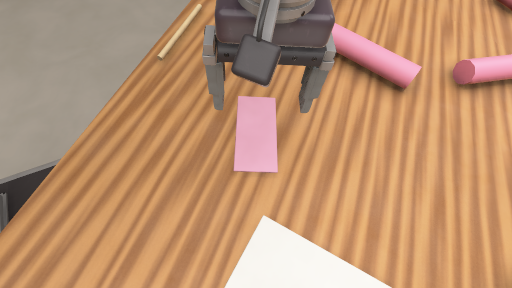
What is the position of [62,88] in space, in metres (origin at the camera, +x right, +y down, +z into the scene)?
(-0.998, -0.286, 1.334)

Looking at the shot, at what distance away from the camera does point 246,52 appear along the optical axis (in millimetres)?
146

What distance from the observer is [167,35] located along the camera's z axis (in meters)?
0.475

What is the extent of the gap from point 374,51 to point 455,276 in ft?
1.098

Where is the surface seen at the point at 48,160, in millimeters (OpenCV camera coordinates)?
(-910, 72, 1134)

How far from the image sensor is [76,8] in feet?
5.439

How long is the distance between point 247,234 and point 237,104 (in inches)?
7.68

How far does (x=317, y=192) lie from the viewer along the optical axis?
1.118 feet

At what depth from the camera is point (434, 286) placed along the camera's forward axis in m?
0.293

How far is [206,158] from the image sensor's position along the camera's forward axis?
0.356 m

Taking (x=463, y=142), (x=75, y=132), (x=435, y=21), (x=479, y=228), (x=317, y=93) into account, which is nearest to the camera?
(x=317, y=93)

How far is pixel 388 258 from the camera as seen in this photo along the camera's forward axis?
305 mm

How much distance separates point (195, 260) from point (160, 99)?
242mm

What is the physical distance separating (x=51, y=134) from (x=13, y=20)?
3.119ft

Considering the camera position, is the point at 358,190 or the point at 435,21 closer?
the point at 358,190

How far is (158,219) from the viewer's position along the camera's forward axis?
0.312m

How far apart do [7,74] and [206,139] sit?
1.621 m

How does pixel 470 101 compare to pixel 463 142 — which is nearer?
pixel 463 142

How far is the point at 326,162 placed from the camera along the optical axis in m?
0.364

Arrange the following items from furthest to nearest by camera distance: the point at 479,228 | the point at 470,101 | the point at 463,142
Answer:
1. the point at 470,101
2. the point at 463,142
3. the point at 479,228

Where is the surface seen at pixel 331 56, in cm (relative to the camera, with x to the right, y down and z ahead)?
(7.1, -8.2, 24.3)

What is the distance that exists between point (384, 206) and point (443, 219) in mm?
76

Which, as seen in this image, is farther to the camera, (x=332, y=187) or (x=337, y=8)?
(x=337, y=8)
